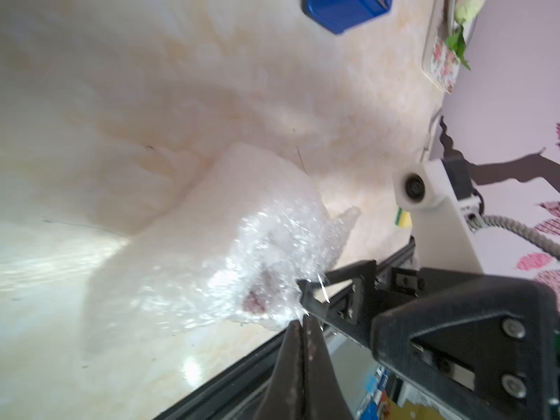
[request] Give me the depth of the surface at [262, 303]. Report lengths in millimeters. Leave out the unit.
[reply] 160
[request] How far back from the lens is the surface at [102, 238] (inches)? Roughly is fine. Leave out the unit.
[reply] 6
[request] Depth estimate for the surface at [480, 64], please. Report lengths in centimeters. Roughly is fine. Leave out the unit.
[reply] 55
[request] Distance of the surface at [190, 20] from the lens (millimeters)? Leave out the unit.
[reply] 159
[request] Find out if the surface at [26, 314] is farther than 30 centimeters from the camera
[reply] No
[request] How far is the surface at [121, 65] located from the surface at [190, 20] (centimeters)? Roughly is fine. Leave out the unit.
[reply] 5
